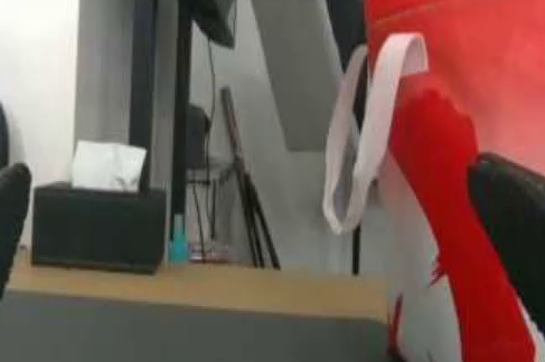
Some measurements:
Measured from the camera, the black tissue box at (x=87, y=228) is 34.0 inches away.
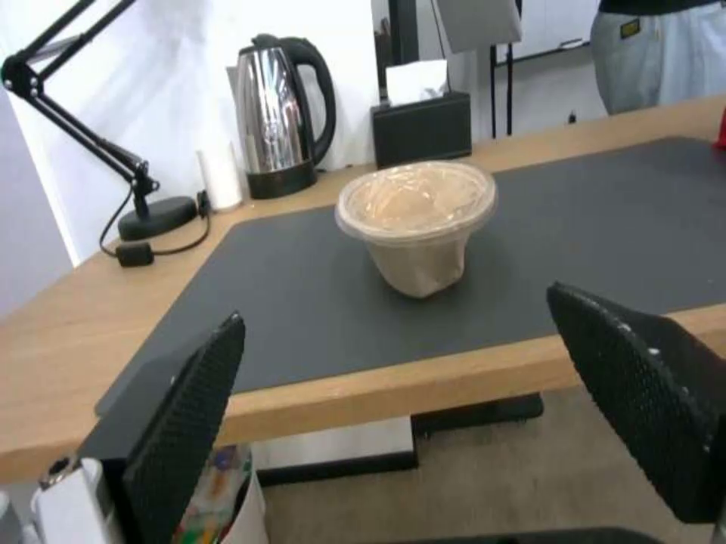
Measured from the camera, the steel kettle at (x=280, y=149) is 28.4 inches away.
